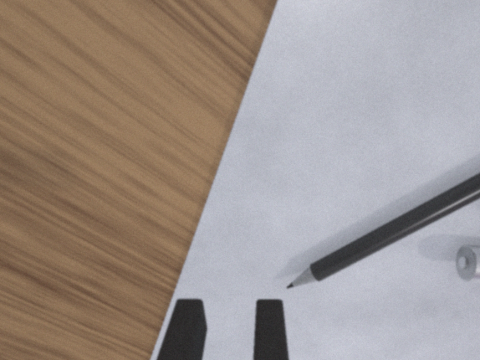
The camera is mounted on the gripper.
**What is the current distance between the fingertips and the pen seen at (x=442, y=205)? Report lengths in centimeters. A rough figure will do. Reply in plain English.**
From the end effector fingertips to the pen seen at (x=442, y=205) it is 8 cm.

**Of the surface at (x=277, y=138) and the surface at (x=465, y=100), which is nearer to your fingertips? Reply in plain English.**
Weighing the surface at (x=277, y=138) against the surface at (x=465, y=100), the one closer to the hand is the surface at (x=277, y=138).

